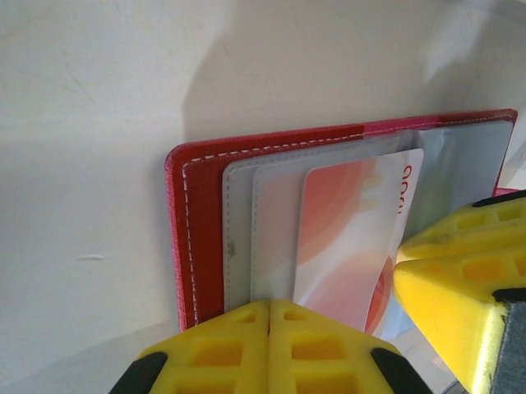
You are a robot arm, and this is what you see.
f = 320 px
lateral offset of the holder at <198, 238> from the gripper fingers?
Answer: 0.7 inches to the left
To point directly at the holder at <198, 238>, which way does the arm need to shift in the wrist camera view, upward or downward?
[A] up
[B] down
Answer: A
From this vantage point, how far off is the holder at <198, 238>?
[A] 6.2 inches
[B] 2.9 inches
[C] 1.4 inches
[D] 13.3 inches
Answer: B
